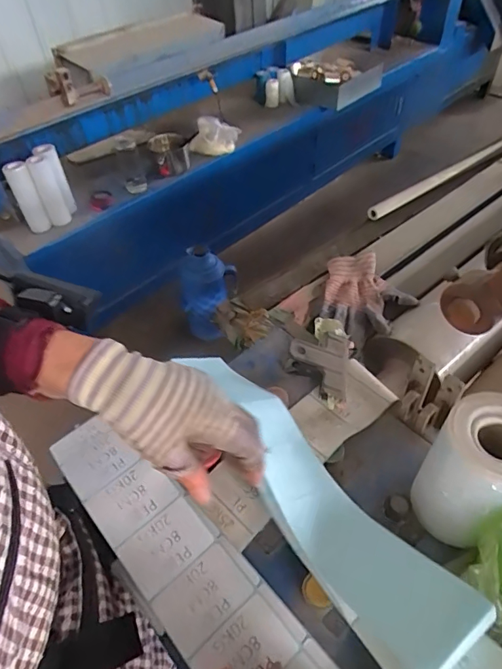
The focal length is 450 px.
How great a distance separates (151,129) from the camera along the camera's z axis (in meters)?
1.79

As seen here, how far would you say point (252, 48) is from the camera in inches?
74.63

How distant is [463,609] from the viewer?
30.1 cm

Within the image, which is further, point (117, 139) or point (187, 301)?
point (187, 301)

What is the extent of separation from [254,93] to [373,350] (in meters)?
1.73

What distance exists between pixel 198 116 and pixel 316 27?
71.4 centimetres

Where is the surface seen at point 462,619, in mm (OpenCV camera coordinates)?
(141, 190, 296)

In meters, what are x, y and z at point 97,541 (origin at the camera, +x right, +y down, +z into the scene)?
(-0.135, 0.183, 0.392)

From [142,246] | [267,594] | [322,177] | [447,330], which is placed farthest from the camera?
[322,177]

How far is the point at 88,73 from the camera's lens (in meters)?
1.81

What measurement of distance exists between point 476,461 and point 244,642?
0.725ft

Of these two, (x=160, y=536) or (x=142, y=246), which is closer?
(x=160, y=536)

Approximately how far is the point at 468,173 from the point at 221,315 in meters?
0.71

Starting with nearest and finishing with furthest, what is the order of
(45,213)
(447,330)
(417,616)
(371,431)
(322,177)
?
1. (417,616)
2. (371,431)
3. (447,330)
4. (45,213)
5. (322,177)

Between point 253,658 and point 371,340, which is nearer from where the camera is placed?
point 253,658

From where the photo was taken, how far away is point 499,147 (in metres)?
1.12

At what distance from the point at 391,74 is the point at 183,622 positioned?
262.6 cm

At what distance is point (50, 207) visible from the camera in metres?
1.40

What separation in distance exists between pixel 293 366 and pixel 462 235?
526 mm

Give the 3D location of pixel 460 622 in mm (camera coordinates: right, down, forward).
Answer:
(139, 191, 295)

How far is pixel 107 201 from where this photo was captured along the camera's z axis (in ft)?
4.92

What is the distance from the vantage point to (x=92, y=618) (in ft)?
1.09

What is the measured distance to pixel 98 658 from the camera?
0.32 metres
